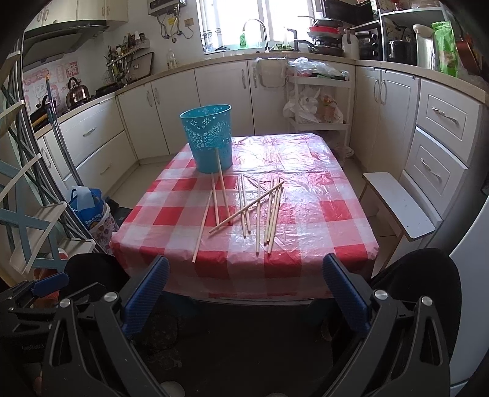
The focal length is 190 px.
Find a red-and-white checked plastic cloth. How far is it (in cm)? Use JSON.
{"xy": [321, 213], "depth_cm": 32.5}
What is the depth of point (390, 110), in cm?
64.3
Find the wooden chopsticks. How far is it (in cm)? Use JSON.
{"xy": [258, 219], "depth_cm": 33.2}
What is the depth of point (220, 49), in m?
1.300
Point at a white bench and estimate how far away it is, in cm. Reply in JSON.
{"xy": [397, 204], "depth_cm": 53.1}
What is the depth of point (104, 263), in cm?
30.9
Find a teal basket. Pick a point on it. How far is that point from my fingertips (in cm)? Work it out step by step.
Where the fingertips would meet: at (247, 256), depth ≈ 12.9 cm
Teal basket: at (209, 139), depth ≈ 41.0 cm
Forward = object depth - fingertip depth = 41.0 - 12.9 = 28.1 cm
Right of the fingertips ≈ -8.4 cm
Down from the fingertips ≈ -18.7 cm
Distance = √(forward² + right² + down²) = √(28.1² + (-8.4)² + (-18.7)²) = 34.8 cm
